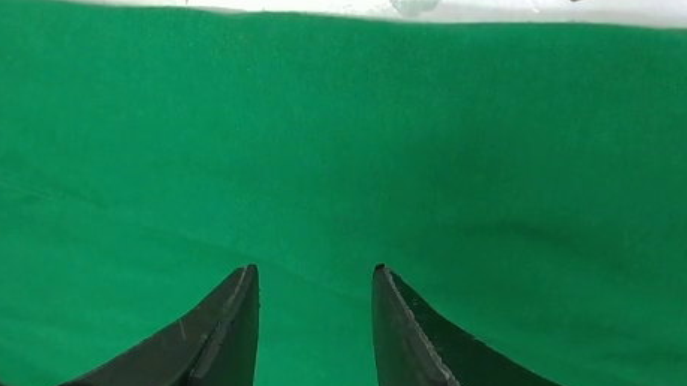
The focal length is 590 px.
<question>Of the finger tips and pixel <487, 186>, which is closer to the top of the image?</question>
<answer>pixel <487, 186></answer>
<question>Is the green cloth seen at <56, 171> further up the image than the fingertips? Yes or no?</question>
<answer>yes</answer>
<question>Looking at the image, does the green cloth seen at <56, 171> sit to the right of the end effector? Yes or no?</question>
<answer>no</answer>
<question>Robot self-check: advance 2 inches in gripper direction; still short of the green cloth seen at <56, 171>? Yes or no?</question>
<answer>yes</answer>
